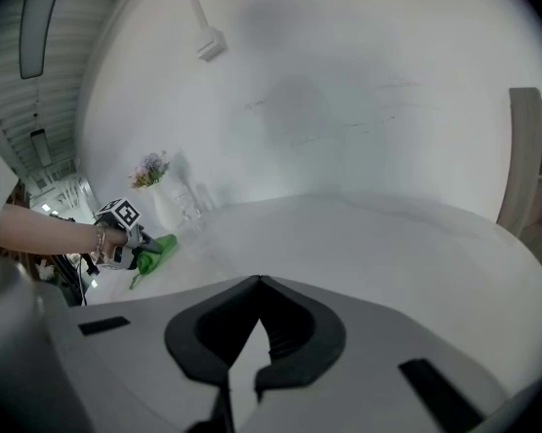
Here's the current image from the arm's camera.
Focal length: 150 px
The range from the camera to the spot at <335, 275> is 197 mm.
Behind the spot at <261, 108>, at a greater camera distance, sits the spot at <158, 106>, by 73 mm.
The spot at <362, 106> appears at a camera distance of 293 mm.
The range from the camera to the spot at <373, 140> is 328 mm.
Between the spot at <373, 140> and the spot at <217, 131>, the distance is 492 mm.
As for the spot at <273, 114> and the spot at <217, 131>, the farther away is the spot at <217, 131>.
The segment joining the spot at <158, 106> and the spot at <335, 275> has a length of 851 mm.
